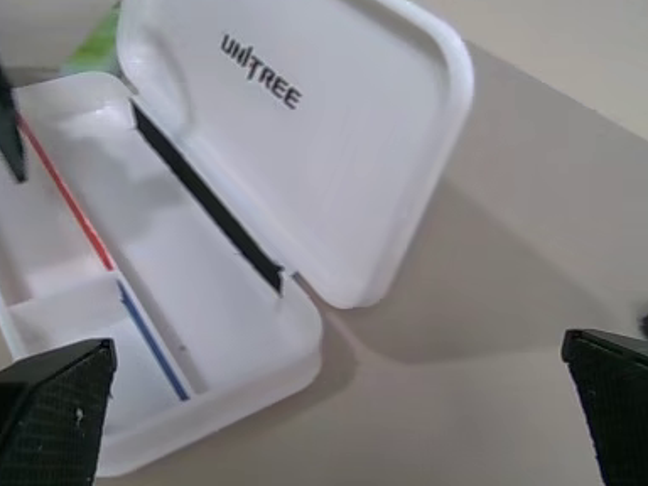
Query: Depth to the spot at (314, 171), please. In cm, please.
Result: 21.5
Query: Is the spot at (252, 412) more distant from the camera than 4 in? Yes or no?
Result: Yes
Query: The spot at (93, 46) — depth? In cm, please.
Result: 34.7
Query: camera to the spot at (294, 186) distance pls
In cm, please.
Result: 22.4
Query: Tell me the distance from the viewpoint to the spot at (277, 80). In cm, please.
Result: 22.4
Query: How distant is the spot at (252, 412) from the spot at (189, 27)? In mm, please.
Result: 149
